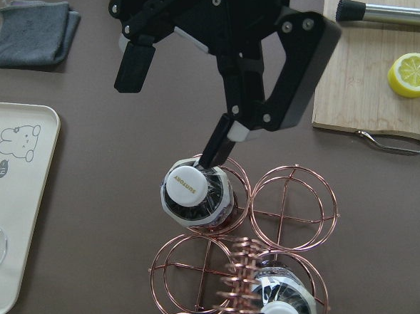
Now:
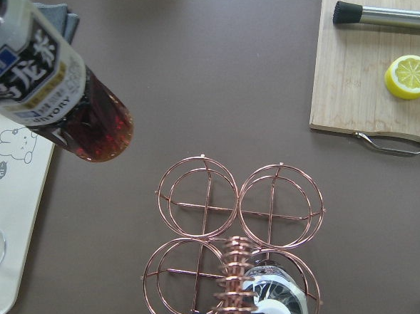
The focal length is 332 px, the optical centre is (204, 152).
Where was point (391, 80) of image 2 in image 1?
[395, 79]
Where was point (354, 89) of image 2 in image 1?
[357, 87]
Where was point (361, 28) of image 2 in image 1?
[364, 25]
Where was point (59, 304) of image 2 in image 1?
[60, 303]
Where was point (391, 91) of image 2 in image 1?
[394, 89]
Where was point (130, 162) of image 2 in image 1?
[132, 161]
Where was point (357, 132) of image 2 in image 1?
[360, 131]
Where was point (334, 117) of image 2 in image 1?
[336, 116]
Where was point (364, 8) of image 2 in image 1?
[368, 5]
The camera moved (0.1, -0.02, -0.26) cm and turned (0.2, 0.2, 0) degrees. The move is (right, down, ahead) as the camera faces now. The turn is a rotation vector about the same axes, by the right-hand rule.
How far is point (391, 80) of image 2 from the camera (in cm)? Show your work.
Same point in image 1: (395, 79)
Lens distortion: small
Without the rotation = (395, 79) rotated by (-0.2, -0.2, 0) degrees = (393, 80)
Shift in x = 393 - 391 = 2 px, too small to triangulate
Depth by eye ≈ 46.2 cm
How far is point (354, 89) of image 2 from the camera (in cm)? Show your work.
Same point in image 1: (357, 87)
Lens distortion: small
Without the rotation = (357, 87) rotated by (-0.2, -0.2, 0) degrees = (355, 88)
Shift in x = 355 - 354 = 1 px, too small to triangulate
Depth by eye ≈ 48.2 cm
